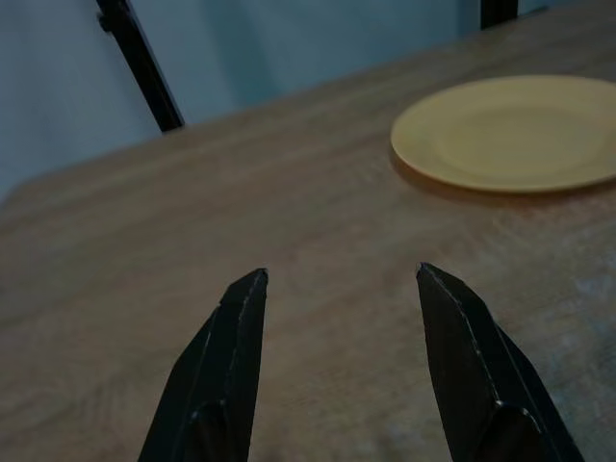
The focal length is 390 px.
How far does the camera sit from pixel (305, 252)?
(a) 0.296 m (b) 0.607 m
(a)
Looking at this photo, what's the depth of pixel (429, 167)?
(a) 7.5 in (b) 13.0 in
(b)
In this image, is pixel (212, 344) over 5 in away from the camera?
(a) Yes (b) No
(b)
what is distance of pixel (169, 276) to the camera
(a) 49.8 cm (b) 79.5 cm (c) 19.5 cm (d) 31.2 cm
(d)
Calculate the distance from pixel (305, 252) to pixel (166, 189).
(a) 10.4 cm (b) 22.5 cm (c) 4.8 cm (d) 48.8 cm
(b)
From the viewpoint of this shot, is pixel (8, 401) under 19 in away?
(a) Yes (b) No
(a)
